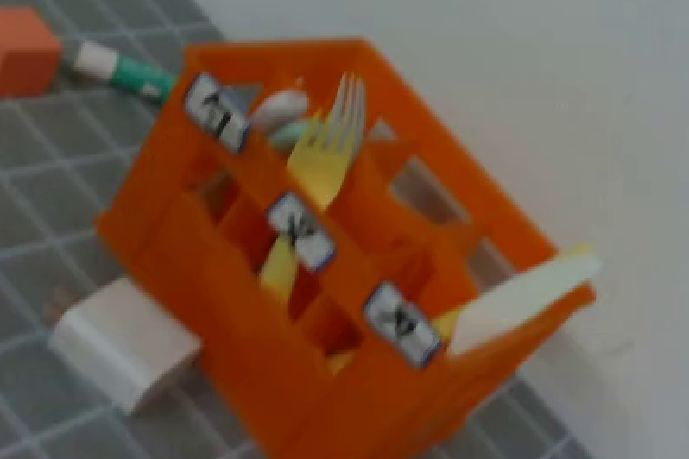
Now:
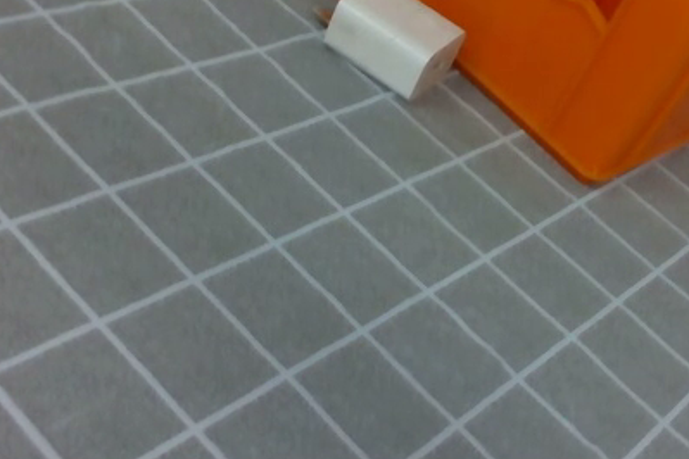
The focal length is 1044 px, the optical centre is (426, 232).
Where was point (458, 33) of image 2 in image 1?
[192, 347]
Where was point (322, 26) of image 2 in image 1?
[48, 326]
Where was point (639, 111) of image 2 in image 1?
[359, 456]
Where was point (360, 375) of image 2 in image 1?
out of view
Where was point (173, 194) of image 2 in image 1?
out of view
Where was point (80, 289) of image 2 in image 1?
out of view
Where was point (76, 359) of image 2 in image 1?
out of view
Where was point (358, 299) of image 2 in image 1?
out of view
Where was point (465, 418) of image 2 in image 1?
out of view
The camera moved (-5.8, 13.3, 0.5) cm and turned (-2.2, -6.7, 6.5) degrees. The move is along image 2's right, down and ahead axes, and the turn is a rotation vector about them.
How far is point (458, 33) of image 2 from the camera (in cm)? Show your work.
Same point in image 1: (192, 347)
Lens distortion: small
Without the rotation = (192, 347) rotated by (2.2, 6.7, -6.5) degrees = (330, 323)
Disparity in y = 323 - 33 = 290 px
Pixels from centre = 323 - 232 = 91 px
Depth = (focal length * move down - pixels from centre * move ahead) / disparity = (1044 * 13.3 - 91 * 0.5) / 290 = (13885.2 - 45.5) / 290 = 13839.7 / 290 = 47.7 cm
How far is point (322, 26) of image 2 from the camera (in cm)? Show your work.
Same point in image 1: (48, 326)
Lens distortion: small
Without the rotation = (48, 326) rotated by (2.2, 6.7, -6.5) degrees = (192, 317)
Disparity in y = 317 - 26 = 291 px
Pixels from centre = 317 - 232 = 85 px
Depth = (focal length * move down - pixels from centre * move ahead) / disparity = (1044 * 13.3 - 85 * 0.5) / 291 = (13885.2 - 42.5) / 291 = 13842.7 / 291 = 47.6 cm
